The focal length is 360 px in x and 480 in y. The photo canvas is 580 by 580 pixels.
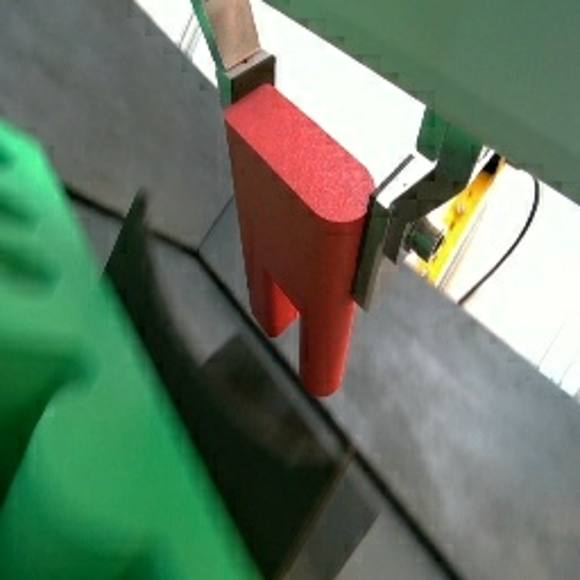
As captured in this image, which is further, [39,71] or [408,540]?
[39,71]

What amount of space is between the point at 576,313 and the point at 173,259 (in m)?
0.465

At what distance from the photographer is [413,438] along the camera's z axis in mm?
314

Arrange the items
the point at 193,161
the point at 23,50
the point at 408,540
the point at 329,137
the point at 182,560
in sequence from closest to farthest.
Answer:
1. the point at 182,560
2. the point at 329,137
3. the point at 408,540
4. the point at 23,50
5. the point at 193,161

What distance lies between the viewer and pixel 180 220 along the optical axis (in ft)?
1.431

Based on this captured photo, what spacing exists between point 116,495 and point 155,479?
0.011m

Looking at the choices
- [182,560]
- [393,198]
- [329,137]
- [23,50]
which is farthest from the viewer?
[23,50]

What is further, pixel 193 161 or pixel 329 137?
pixel 193 161

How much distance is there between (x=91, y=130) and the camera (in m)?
0.349

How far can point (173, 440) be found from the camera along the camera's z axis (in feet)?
0.308

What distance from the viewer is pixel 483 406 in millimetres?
332

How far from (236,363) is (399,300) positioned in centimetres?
24.8

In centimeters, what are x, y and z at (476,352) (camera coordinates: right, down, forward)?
(20.2, 4.7, 36.8)

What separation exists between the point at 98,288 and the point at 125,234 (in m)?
0.029

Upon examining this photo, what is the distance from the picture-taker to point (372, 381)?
1.136 ft

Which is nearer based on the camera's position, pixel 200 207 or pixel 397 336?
pixel 397 336

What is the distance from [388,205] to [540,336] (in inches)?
18.08

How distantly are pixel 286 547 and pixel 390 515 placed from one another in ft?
0.727

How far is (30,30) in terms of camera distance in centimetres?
31.2

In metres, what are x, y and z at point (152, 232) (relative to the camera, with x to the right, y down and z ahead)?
(-0.148, -0.051, 0.402)

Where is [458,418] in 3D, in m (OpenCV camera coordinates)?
(0.162, 0.087, 0.325)

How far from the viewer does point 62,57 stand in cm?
33.2

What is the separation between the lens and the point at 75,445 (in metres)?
0.073
